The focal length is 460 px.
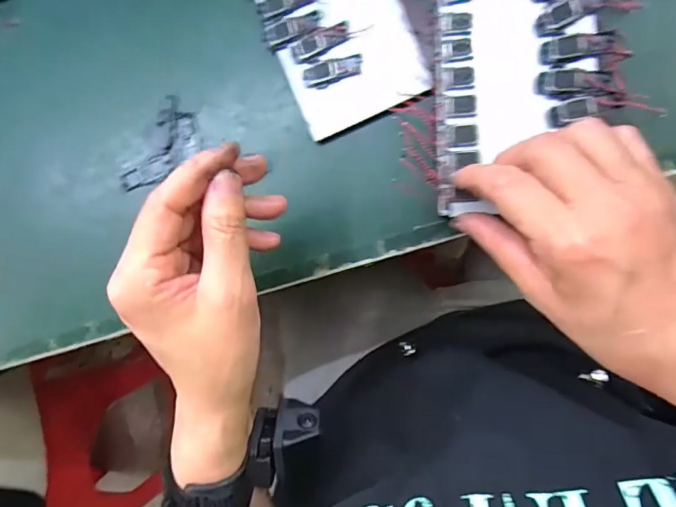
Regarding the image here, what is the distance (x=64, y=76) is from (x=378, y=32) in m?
0.28

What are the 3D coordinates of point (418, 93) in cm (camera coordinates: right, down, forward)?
(5.0, -9.9, 28.3)

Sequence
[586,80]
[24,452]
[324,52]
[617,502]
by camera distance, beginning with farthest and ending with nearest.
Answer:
1. [24,452]
2. [324,52]
3. [586,80]
4. [617,502]

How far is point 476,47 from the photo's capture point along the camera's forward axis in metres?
0.26

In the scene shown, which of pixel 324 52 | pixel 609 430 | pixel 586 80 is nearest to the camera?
pixel 609 430

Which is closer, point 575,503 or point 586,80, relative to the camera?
point 575,503

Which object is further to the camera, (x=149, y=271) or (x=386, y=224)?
(x=386, y=224)

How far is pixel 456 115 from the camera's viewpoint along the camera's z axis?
26.4 cm

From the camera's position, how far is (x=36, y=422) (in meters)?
0.64

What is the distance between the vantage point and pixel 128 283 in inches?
8.02

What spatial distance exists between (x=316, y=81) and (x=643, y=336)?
227 mm

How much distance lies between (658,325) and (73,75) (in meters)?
0.46

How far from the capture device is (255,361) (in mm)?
242

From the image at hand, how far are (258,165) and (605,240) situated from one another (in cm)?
16.4

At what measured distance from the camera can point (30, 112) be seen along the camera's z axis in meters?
0.39

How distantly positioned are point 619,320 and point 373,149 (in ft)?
0.55

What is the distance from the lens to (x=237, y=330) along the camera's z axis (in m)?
0.22

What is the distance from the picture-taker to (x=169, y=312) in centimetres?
21.1

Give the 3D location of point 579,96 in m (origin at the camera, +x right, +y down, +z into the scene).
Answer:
(0.132, -0.085, 0.250)

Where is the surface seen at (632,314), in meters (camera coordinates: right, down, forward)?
(0.127, 0.026, 0.198)

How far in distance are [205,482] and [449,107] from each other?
0.25 meters

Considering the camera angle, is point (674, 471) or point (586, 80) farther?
point (586, 80)

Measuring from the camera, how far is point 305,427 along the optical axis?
272mm
